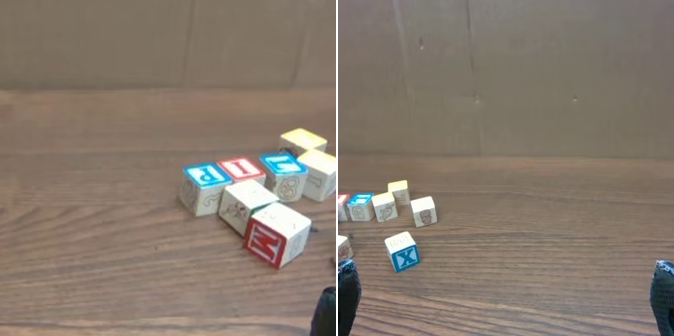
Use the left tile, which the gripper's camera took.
I'd like to know the distance between point [111, 284] and point [73, 273]. (Unit: cm) Number only.
2.8

I'd like to know the distance between point [82, 92] and point [124, 187]. (Unit: cm) Number only.
22.1

I'd like to know the distance between point [311, 108] and point [295, 208]. (Unit: cm) Number only.
21.8

Please report the distance between the lens and point [311, 108]. (Unit: cm) Number only.
61.8

Estimate the distance from the camera to point [111, 284]. (Unit: cm) Number only.
33.3

Say the depth of point [82, 92]. (Unit: cm) Number only.
60.8

Say the depth of point [73, 273]. (Unit: cm) Number only.
33.5

